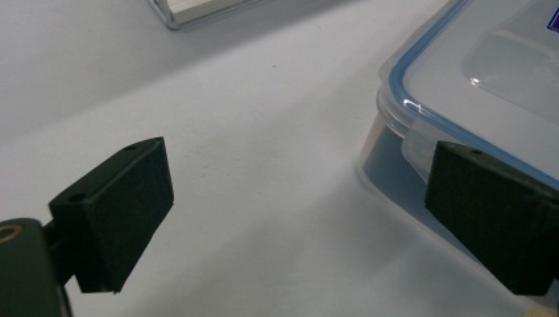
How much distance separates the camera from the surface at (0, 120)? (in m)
approx. 0.179 meters

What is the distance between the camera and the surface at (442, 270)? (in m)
approx. 0.133 meters

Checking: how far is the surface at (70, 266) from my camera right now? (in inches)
approx. 2.5 inches

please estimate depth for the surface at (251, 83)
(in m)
approx. 0.196 meters

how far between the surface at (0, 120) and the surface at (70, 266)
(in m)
approx. 0.180 meters

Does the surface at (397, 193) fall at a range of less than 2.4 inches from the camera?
no

